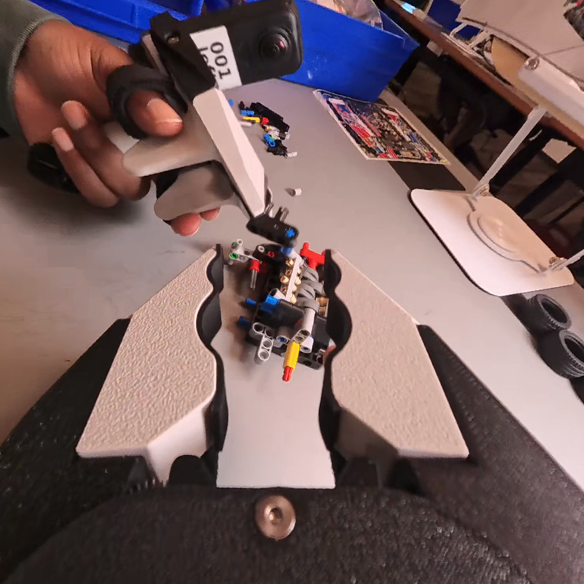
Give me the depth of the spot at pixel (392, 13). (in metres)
2.00
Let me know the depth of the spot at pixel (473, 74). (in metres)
1.67
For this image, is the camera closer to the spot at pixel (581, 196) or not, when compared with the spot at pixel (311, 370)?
No
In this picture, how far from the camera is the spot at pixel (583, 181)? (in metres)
1.40
